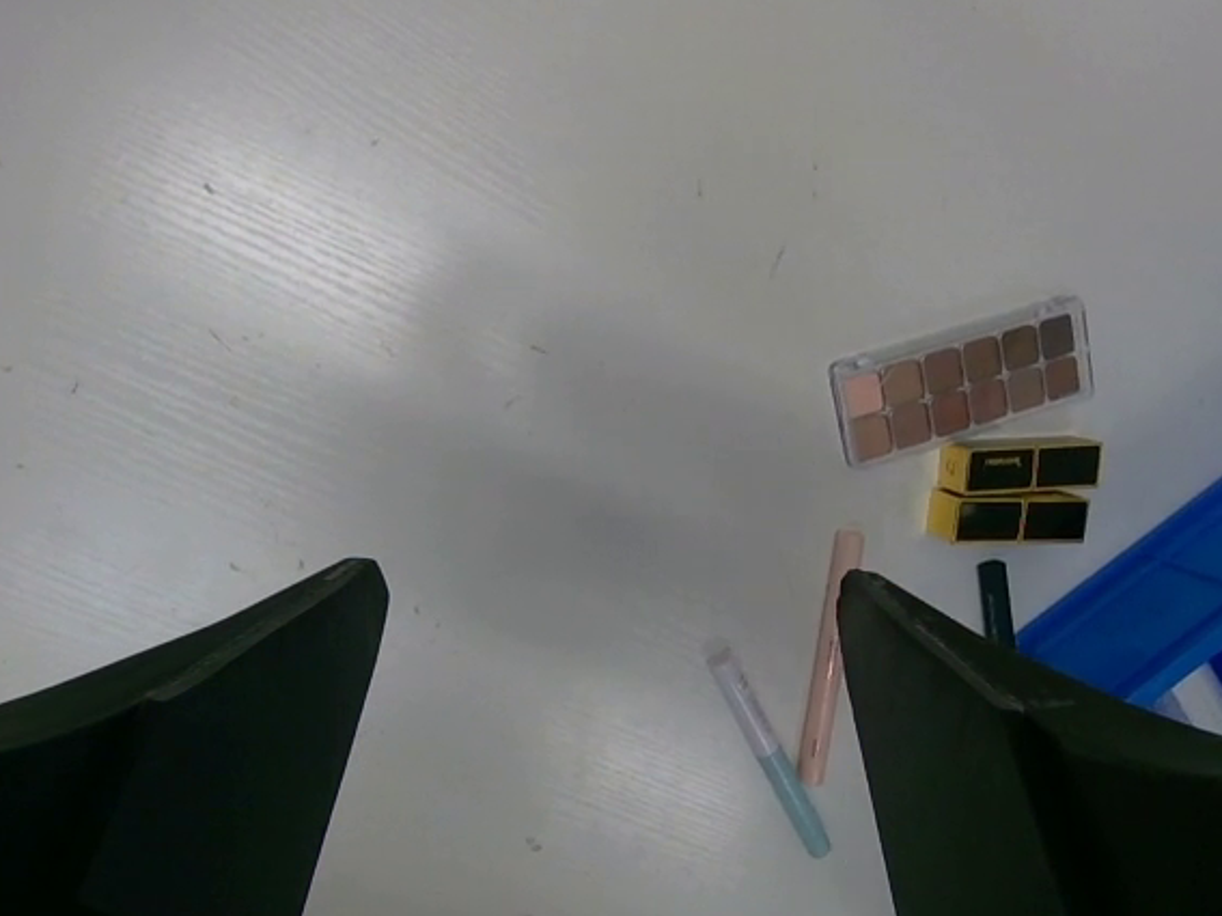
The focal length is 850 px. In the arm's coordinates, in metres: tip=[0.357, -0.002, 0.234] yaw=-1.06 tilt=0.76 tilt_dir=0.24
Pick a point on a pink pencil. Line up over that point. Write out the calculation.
Pink pencil: pixel (848, 546)
Going straight down, the gripper lands at: (498, 447)
Error right in the image ≈ 0.164 m
Error up in the image ≈ -0.051 m
Image right, in the arm's axes = (cos(yaw), sin(yaw)) = (cos(-1.06), sin(-1.06)) = (0.489, -0.872)
Image up, in the arm's axes = (-sin(yaw), cos(yaw)) = (0.872, 0.489)
Move = error right × image right + error up × image up = 0.164 × (0.489, -0.872) + (-0.051) × (0.872, 0.489) = (0.036, -0.168) m
Goal = tip + move = (0.357, -0.002) + (0.036, -0.168) = (0.393, -0.170) m
Distance to move = √(0.036² + (-0.168)²) = 0.172 m
Lined up before the move (within 0.02 m)? 0.172 ≥ 0.02, so no
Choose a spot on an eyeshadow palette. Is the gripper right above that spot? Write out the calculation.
Eyeshadow palette: pixel (914, 395)
Going straight down, the gripper lands at: (498, 447)
Error right in the image ≈ 0.192 m
Error up in the image ≈ 0.022 m
Image right, in the arm's axes = (cos(yaw), sin(yaw)) = (cos(-1.06), sin(-1.06)) = (0.489, -0.872)
Image up, in the arm's axes = (-sin(yaw), cos(yaw)) = (0.872, 0.489)
Move = error right × image right + error up × image up = 0.192 × (0.489, -0.872) + 0.022 × (0.872, 0.489) = (0.113, -0.157) m
Goal = tip + move = (0.357, -0.002) + (0.113, -0.157) = (0.470, -0.159) m
Distance to move = √(0.113² + (-0.157)²) = 0.193 m
Lined up (within 0.02 m)? 0.193 ≥ 0.02, so no
